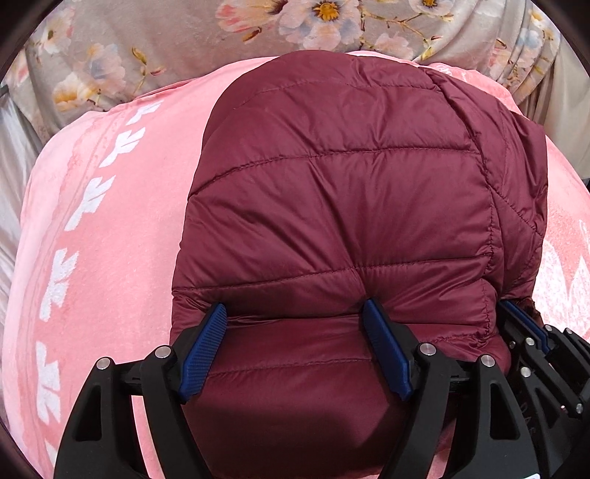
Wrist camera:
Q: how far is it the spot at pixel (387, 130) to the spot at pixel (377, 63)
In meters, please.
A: 0.070
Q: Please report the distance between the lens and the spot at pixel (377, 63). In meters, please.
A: 0.111
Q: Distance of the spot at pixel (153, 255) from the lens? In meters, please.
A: 0.180
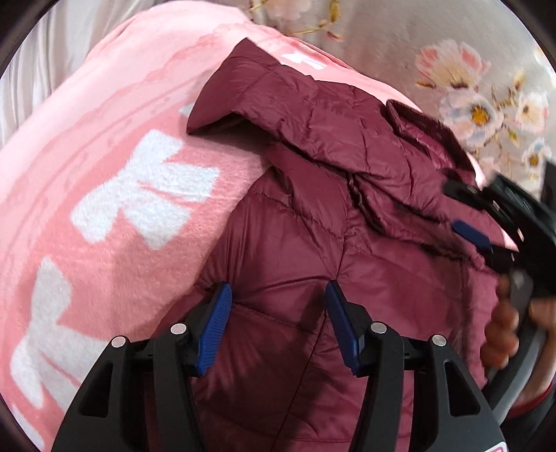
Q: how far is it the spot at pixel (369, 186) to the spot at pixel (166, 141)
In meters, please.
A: 0.181
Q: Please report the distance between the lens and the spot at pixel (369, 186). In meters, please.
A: 0.175
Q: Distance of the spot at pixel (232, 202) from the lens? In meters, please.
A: 0.146
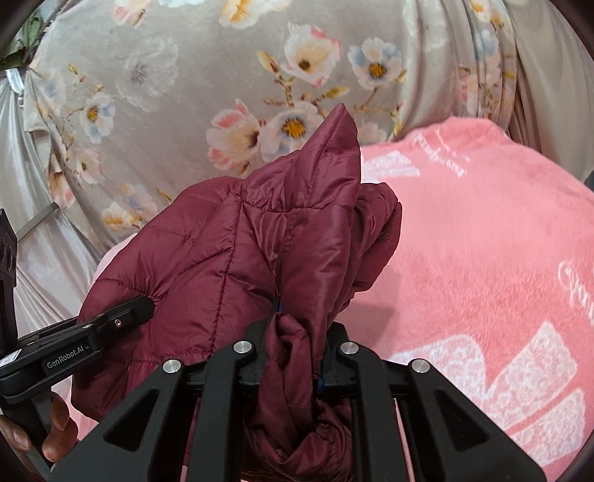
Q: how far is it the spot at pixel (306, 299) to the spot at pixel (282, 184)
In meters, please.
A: 0.071
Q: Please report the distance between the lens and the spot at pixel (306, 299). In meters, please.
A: 0.092
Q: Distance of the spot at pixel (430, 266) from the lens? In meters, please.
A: 0.291
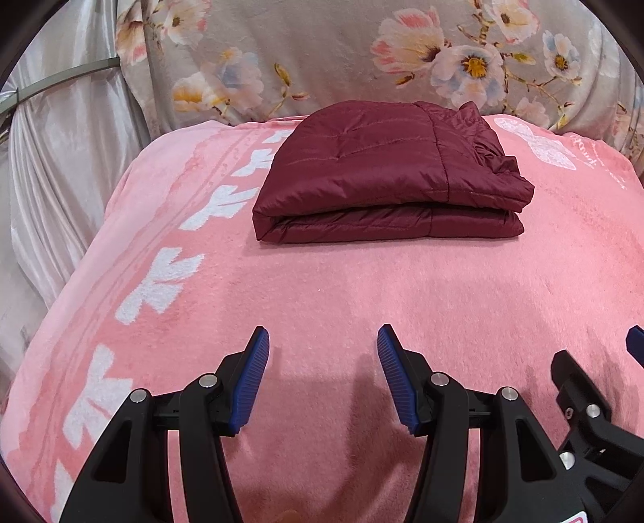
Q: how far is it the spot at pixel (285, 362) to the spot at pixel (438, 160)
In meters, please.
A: 0.183
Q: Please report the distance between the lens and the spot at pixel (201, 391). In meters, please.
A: 0.068
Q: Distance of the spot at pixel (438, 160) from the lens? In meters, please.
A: 0.167
